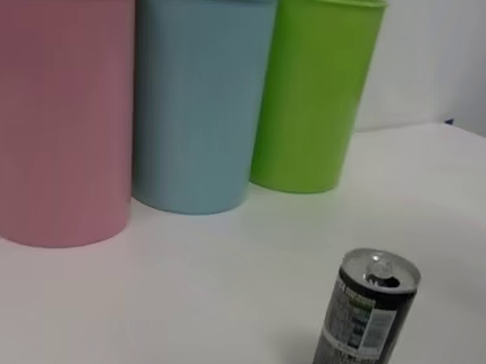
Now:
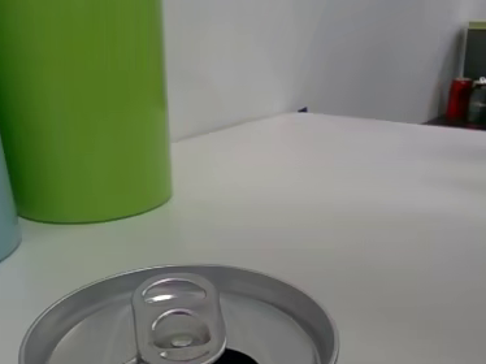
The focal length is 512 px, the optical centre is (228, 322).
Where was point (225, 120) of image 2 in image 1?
[386, 122]
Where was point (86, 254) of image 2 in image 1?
[287, 213]
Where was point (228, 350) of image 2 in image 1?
[392, 276]
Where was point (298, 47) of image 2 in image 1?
[463, 70]
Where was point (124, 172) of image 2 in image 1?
[318, 165]
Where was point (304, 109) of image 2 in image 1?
[450, 122]
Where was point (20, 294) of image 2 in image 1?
[253, 229]
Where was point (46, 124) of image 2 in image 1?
[283, 128]
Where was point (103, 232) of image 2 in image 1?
[296, 200]
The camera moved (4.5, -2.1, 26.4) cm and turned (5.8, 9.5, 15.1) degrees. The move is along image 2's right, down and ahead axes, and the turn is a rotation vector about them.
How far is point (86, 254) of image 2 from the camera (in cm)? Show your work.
Same point in image 1: (287, 213)
Lens distortion: small
Corrected for the turn = (287, 213) rotated by (-5.8, -9.5, -15.1) degrees = (179, 266)
Shift in x = 179 - 86 = 93 px
Pixels from centre = 179 - 228 = -49 px
Depth = (focal length · move right - pixels from centre · move ahead) / shift = (512 · 4.5 - (-49) · 26.4) / 93 = (2304 - (-1293.6)) / 93 = 3597.6 / 93 = 38.7 cm
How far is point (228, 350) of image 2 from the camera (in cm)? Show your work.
Same point in image 1: (392, 276)
Lens distortion: small
Corrected for the turn = (392, 276) rotated by (-5.8, -9.5, -15.1) degrees = (292, 300)
Shift in x = 292 - 228 = 64 px
Pixels from centre = 292 - 228 = 64 px
Depth = (focal length · move right - pixels from centre · move ahead) / shift = (512 · 4.5 - 64 · 26.4) / 64 = (2304 - 1689.6) / 64 = 614.4 / 64 = 9.6 cm
